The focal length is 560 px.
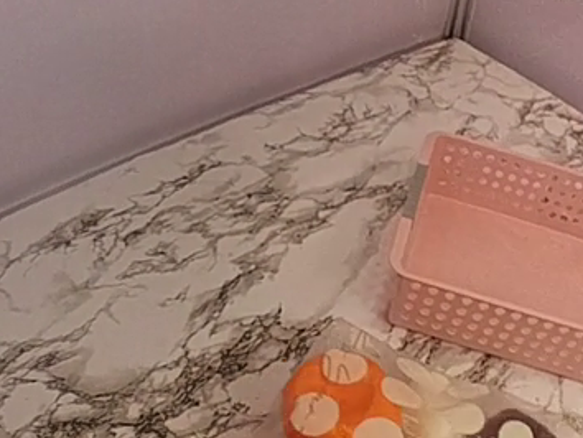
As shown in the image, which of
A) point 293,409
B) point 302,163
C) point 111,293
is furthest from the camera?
point 302,163

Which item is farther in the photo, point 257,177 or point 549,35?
point 549,35

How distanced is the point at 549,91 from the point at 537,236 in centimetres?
39.2

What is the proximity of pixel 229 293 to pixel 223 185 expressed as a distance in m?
0.154

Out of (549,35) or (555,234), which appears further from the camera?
(549,35)

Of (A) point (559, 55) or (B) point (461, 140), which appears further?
(A) point (559, 55)

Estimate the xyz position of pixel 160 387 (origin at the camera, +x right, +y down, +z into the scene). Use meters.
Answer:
(-0.109, 0.144, 0.448)

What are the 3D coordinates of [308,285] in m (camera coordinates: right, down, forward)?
(0.017, 0.064, 0.535)

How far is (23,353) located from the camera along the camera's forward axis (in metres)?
0.460

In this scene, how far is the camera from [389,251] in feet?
1.871

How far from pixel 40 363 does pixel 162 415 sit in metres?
0.127

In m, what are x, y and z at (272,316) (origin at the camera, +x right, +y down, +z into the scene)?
(-0.017, 0.090, 0.506)

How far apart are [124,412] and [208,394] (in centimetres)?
7.2

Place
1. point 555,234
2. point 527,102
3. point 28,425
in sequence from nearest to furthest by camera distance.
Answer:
point 28,425 → point 555,234 → point 527,102

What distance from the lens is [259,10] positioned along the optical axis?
2.228 ft

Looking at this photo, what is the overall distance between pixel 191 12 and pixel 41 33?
0.182 meters

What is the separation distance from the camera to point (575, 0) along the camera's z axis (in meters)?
0.751

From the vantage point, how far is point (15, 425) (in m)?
0.408

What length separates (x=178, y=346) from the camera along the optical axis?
0.478 meters

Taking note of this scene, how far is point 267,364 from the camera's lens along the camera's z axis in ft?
1.546

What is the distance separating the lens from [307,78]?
2.619 feet

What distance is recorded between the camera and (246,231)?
1.907 feet

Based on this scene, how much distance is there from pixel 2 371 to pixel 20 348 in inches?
1.14
